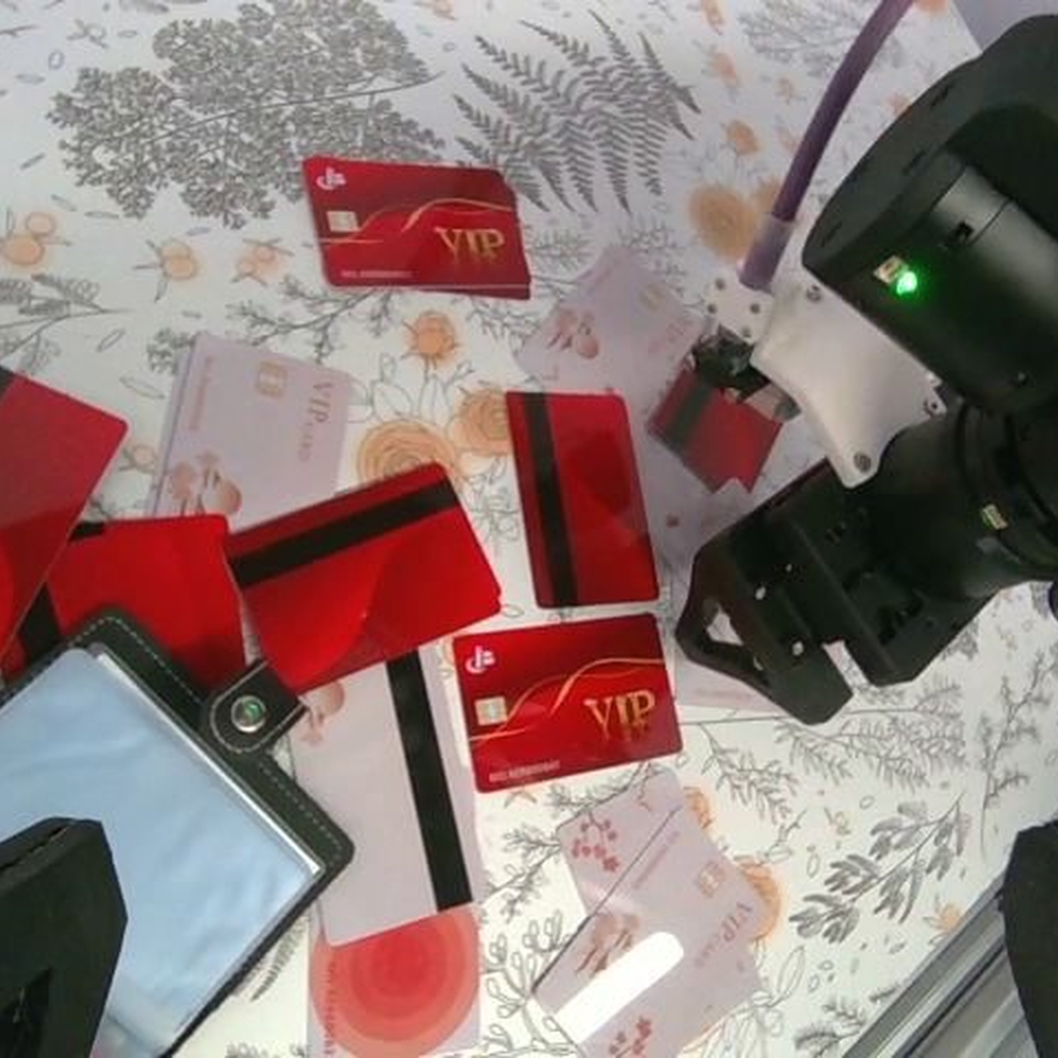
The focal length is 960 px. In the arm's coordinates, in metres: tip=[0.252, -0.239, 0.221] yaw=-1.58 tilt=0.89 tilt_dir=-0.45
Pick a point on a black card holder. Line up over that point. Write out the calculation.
Black card holder: at (111, 638)
Spot straight below the gripper: (226, 871)
Error right in the picture: about -0.039 m
Error up in the picture: about 0.064 m
Picture right, in the arm's axes = (cos(yaw), sin(yaw)) = (cos(-1.58), sin(-1.58)) = (-0.009, -1.000)
Picture up, in the arm's axes = (-sin(yaw), cos(yaw)) = (1.000, -0.009)
Move = error right * picture right + error up * picture up = -0.039 * (-0.009, -1.000) + 0.064 * (1.000, -0.009) = (0.064, 0.038) m
Target = tip + move = (0.252, -0.239) + (0.064, 0.038) = (0.316, -0.201) m
Distance to move = sqrt(0.064^2 + 0.038^2) = 0.074 m
Already lined up (within 0.02 m)? 0.074 >= 0.02, so no
